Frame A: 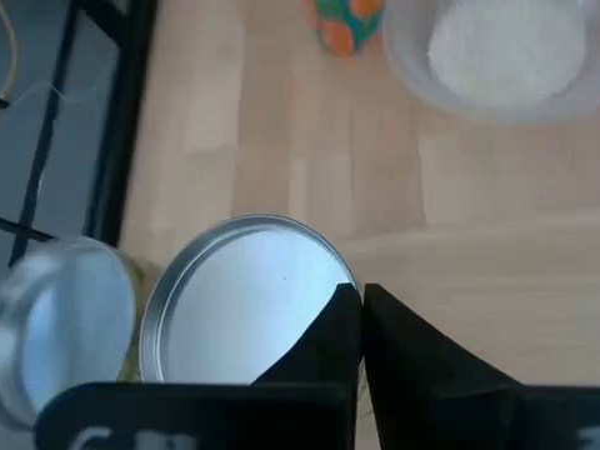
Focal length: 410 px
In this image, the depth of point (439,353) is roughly 6.7 cm.
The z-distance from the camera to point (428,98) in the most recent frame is 23.8 cm.
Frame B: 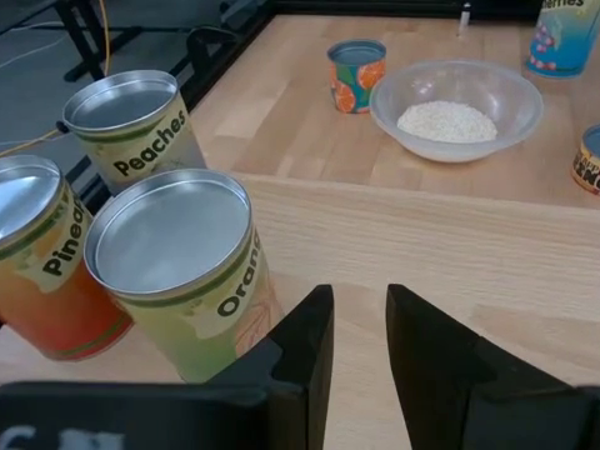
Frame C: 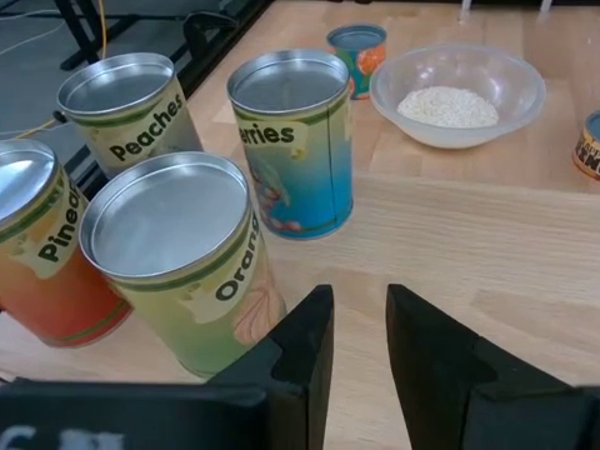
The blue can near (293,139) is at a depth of 20.8 cm.
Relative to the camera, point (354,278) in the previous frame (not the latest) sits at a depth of 25.6 cm.
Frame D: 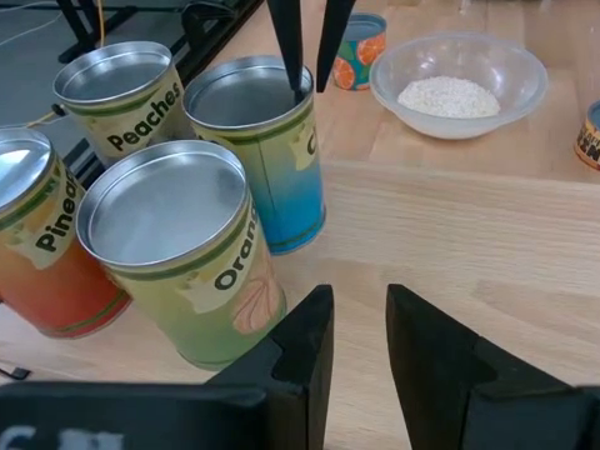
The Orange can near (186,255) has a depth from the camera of 14.2 cm.
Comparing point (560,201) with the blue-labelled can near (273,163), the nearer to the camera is the blue-labelled can near (273,163).
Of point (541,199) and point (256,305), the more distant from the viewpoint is point (541,199).
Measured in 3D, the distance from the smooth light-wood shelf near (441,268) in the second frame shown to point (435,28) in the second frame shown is 48.3 cm.
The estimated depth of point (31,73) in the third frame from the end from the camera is 286.1 cm.
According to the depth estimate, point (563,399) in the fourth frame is 3.8 cm from the camera.
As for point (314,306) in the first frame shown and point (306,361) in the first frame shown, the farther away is point (314,306) in the first frame shown.
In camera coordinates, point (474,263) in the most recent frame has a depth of 23.7 cm.
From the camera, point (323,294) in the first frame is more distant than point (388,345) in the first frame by 4.3 cm.
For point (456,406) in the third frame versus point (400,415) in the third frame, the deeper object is point (400,415) in the third frame.
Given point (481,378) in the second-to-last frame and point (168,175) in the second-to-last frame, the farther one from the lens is point (168,175) in the second-to-last frame.
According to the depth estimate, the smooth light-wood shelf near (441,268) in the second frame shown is 25.2 cm from the camera.
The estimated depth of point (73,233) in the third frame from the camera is 20.2 cm.
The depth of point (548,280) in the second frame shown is 23.7 cm.
